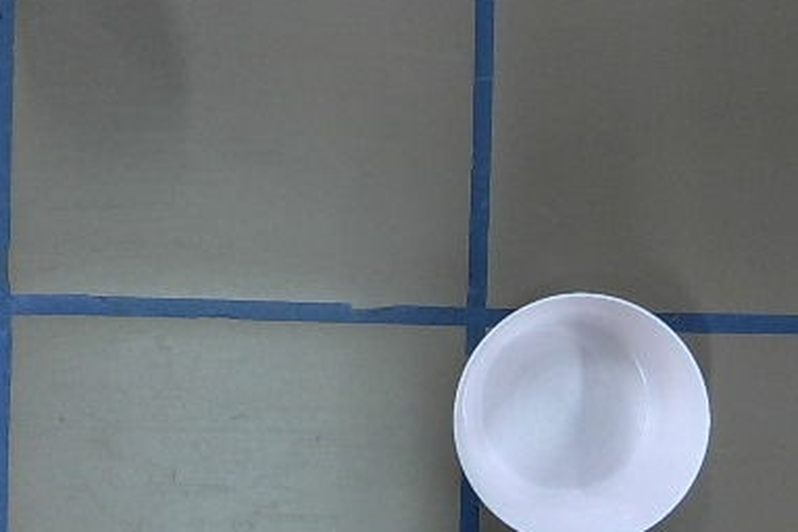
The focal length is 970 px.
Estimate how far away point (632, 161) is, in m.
0.492
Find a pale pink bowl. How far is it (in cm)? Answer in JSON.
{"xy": [582, 422], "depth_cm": 49.5}
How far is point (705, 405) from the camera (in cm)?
45.2
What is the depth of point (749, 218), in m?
0.494
